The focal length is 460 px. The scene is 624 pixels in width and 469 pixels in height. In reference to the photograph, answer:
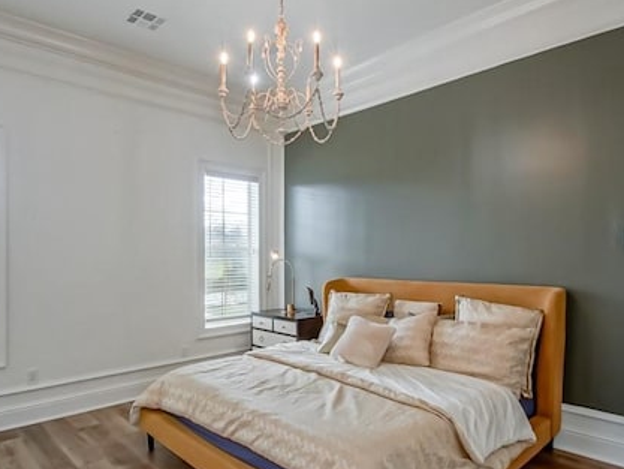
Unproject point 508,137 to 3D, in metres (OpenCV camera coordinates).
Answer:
(1.51, -0.75, 3.52)

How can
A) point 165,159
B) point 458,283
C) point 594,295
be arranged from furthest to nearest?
point 165,159, point 458,283, point 594,295

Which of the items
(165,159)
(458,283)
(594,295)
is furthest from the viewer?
(165,159)

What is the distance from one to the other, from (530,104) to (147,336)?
12.9 ft

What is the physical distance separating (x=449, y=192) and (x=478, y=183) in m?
0.26

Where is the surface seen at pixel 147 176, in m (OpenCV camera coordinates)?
(-1.61, -0.57, 4.47)

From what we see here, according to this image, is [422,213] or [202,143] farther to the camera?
[202,143]

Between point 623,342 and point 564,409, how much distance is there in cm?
62

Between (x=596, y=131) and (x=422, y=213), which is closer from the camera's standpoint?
(x=596, y=131)

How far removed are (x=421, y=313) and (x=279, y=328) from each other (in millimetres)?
1677

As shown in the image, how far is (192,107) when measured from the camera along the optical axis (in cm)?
479

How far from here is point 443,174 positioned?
3937mm

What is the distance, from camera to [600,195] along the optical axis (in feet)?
9.98

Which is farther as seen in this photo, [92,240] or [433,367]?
[92,240]

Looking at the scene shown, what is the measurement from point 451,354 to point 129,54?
149 inches

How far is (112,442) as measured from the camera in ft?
10.9

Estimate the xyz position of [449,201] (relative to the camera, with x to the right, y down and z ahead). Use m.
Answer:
(1.17, -0.28, 3.88)

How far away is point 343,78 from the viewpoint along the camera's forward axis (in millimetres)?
4629

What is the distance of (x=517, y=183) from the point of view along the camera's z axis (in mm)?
3463

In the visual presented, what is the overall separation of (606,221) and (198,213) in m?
3.65

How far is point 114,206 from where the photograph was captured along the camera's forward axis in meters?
4.25

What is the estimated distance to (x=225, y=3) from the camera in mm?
3384

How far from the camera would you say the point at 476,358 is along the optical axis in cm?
297
